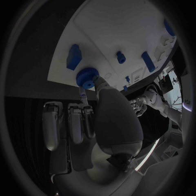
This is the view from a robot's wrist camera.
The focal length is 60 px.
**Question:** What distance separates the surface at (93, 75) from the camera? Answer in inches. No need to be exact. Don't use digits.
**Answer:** Five inches.

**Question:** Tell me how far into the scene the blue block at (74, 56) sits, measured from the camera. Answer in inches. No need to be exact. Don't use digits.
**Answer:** Two inches.

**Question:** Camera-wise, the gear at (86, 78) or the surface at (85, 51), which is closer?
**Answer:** The surface at (85, 51).

